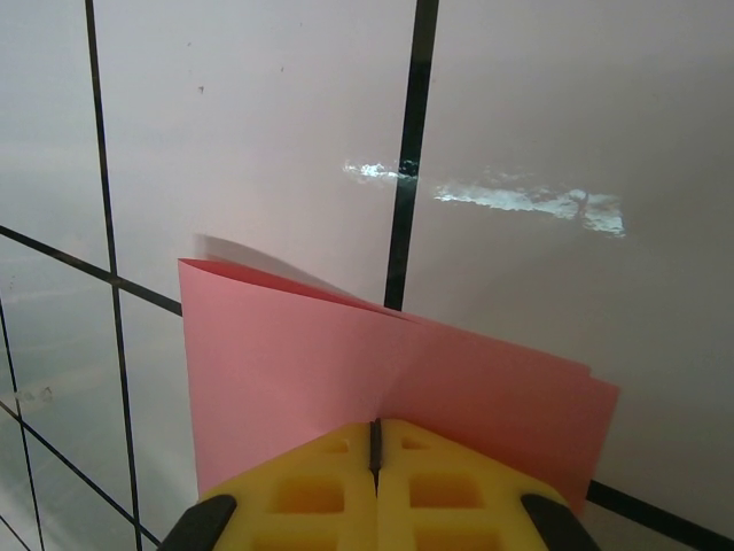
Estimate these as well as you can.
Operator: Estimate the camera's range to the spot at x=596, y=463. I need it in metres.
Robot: 0.072
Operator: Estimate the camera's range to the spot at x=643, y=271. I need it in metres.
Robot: 0.062
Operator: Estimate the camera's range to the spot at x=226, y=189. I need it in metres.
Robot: 0.105
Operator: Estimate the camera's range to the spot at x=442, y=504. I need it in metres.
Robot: 0.072
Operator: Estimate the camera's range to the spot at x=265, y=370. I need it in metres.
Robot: 0.106
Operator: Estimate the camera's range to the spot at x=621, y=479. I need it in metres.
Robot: 0.070
